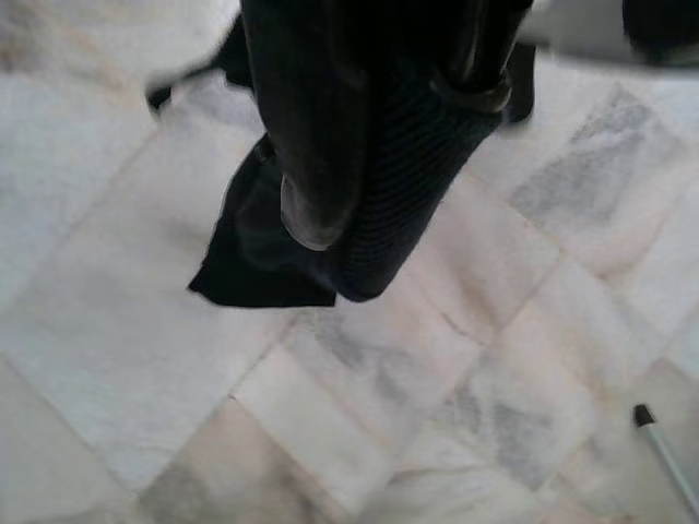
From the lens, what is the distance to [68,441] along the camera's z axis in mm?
665

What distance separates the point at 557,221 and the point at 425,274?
0.757 feet

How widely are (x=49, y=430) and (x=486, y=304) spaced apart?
707 millimetres

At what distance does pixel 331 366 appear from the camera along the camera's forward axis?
69.4 centimetres

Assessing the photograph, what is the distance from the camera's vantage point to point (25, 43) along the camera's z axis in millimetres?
573

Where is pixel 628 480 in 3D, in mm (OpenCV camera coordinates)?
(514, 394, 795)

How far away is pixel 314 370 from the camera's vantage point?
692mm

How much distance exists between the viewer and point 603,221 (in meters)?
0.704

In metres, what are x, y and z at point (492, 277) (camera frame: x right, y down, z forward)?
(0.228, 0.016, 0.698)

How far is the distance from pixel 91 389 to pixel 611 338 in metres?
0.846

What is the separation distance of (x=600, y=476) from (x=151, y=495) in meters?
0.781

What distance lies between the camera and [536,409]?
747 mm

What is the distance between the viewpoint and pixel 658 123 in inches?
26.86

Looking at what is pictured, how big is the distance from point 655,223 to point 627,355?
0.754ft

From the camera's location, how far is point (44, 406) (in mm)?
651

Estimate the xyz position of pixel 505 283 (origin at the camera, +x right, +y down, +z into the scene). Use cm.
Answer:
(25.1, 2.5, 70.2)

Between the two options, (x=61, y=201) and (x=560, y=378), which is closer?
(x=61, y=201)

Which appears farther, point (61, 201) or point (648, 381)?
point (648, 381)

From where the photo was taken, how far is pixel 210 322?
2.170 ft

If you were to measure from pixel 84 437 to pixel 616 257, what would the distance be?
897mm
